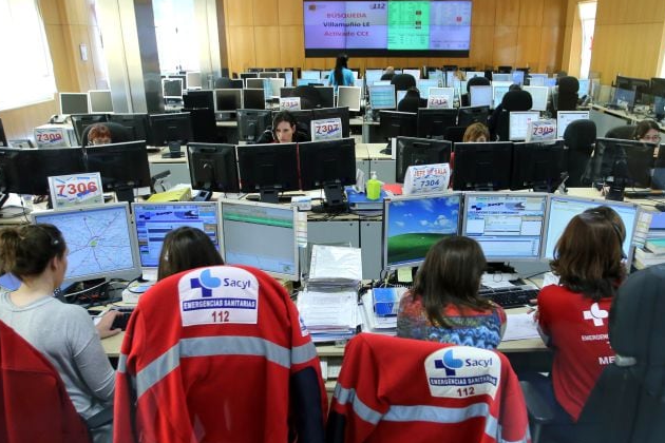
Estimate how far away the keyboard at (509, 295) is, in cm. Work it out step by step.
Edges: (479, 291), (538, 292)
Real size ≈ 29.8 cm
Size in pixels = sqrt((538 - 479)^2 + (292 - 291)^2) = 59 px
Focal length ≈ 570 px
Distance = focal length * real size / size in pixels = 570 * 29.8 / 59 = 287.9 cm
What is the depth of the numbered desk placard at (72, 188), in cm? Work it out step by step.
Edges: (49, 193), (103, 188)
Real size ≈ 28.3 cm
Size in pixels = sqrt((103 - 49)^2 + (193 - 188)^2) = 54 px
Distance = focal length * real size / size in pixels = 570 * 28.3 / 54 = 298.7 cm
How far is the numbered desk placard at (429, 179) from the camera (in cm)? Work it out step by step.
Edges: (403, 181), (450, 177)
Real size ≈ 26.2 cm
Size in pixels = sqrt((450 - 403)^2 + (181 - 177)^2) = 47 px
Distance = focal length * real size / size in pixels = 570 * 26.2 / 47 = 317.7 cm
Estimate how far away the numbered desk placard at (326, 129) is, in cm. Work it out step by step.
Edges: (310, 129), (342, 129)
Real size ≈ 29.7 cm
Size in pixels = 342 - 310 = 32 px
Distance = focal length * real size / size in pixels = 570 * 29.7 / 32 = 529.0 cm
